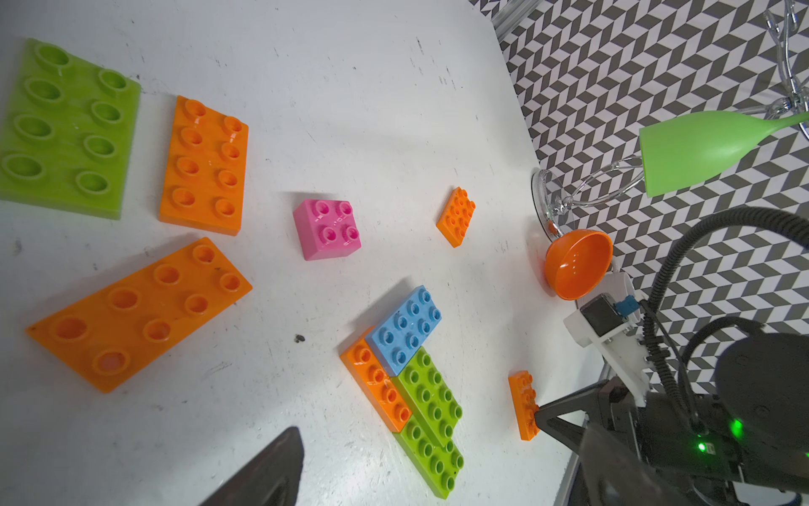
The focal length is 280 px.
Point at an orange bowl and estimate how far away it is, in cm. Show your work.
Pixel: (579, 254)
Edges: (563, 236), (596, 285)
Apparent size = √((596 − 563)² + (285 − 236)²) = 59 px
Physical size ≈ 9.8 cm
Depth = focal length × physical size ÷ apparent size = 280 × 9.8 ÷ 59 = 46.5 cm
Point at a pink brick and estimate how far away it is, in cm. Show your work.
Pixel: (324, 218)
Edges: (298, 234), (354, 220)
Apparent size = √((354 − 298)² + (234 − 220)²) = 58 px
Physical size ≈ 3.6 cm
Depth = focal length × physical size ÷ apparent size = 280 × 3.6 ÷ 58 = 17.4 cm
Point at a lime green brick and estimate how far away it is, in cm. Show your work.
Pixel: (436, 461)
Edges: (415, 467), (452, 441)
Apparent size = √((452 − 415)² + (467 − 441)²) = 45 px
Physical size ≈ 3.3 cm
Depth = focal length × physical size ÷ apparent size = 280 × 3.3 ÷ 45 = 20.5 cm
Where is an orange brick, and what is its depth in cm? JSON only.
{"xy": [108, 334], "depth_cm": 11.0}
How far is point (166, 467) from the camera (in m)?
0.118
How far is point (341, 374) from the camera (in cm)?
18.3
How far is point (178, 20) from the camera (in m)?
0.162
